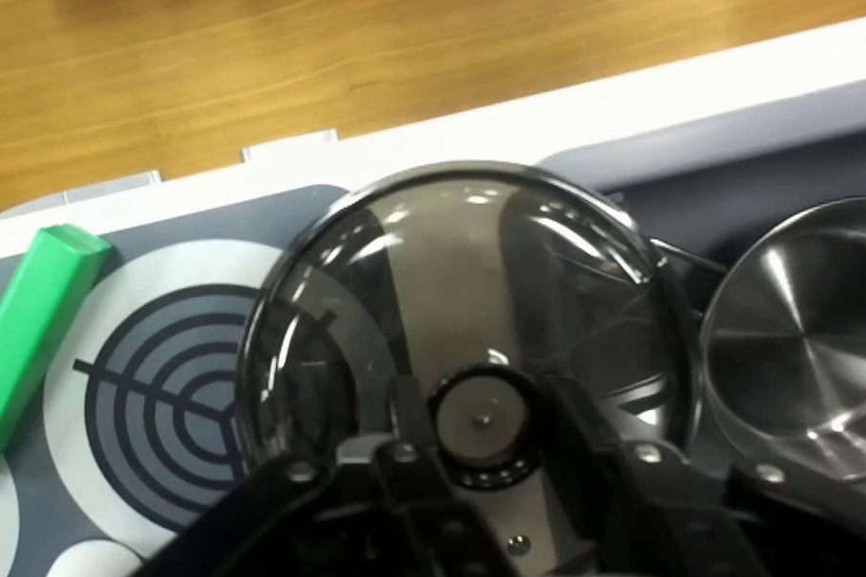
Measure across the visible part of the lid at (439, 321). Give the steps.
Real size ≈ 11.0 cm
Opposite edges: (249, 321), (683, 321)
Size in pixels = 683 - 249 = 434 px
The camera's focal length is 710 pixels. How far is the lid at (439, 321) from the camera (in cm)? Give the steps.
Depth = focal length · real size / size in pixels = 710 · 11.0 / 434 = 18.0 cm
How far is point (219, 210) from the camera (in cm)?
21.9
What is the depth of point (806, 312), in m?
0.306
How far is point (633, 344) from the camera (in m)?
0.179
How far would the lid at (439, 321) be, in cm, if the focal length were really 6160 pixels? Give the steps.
Depth = focal length · real size / size in pixels = 6160 · 11.0 / 434 = 156.1 cm
